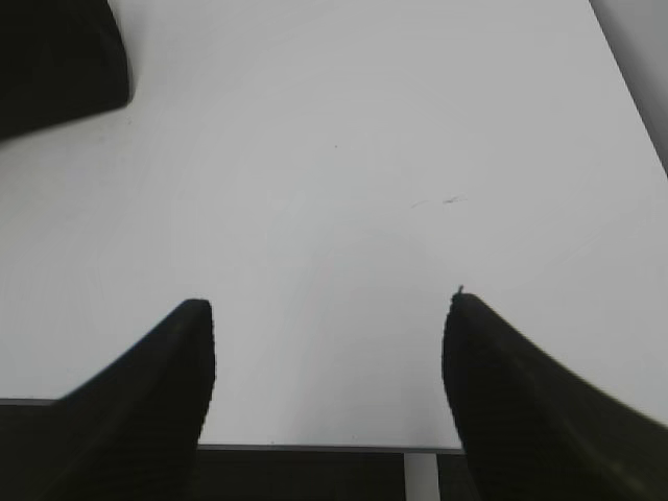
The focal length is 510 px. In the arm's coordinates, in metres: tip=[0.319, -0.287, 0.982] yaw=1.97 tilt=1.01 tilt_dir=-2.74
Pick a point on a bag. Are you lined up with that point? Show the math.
Bag: pixel (57, 57)
Spot straight below the gripper: (330, 450)
Error right in the image ≈ -0.158 m
Error up in the image ≈ 0.212 m
Image right, in the arm's axes = (cos(yaw), sin(yaw)) = (cos(1.97), sin(1.97)) = (-0.389, 0.921)
Image up, in the arm's axes = (-sin(yaw), cos(yaw)) = (-0.921, -0.389)
Move = error right × image right + error up × image up = -0.158 × (-0.389, 0.921) + 0.212 × (-0.921, -0.389) = (-0.134, -0.228) m
Goal = tip + move = (0.319, -0.287) + (-0.134, -0.228) = (0.185, -0.515) m
Distance to move = √((-0.134)² + (-0.228)²) = 0.264 m
Lined up (within 0.02 m)? 0.264 ≥ 0.02, so no
